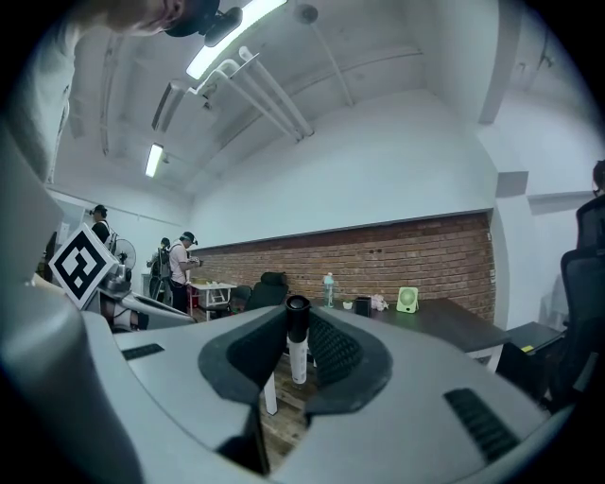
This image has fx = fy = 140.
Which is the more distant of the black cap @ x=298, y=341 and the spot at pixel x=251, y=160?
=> the spot at pixel x=251, y=160
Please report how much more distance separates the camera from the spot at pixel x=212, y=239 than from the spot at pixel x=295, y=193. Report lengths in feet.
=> approximately 3.2 feet
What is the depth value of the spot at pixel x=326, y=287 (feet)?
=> approximately 3.6 feet
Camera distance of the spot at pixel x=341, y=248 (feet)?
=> approximately 4.6 feet
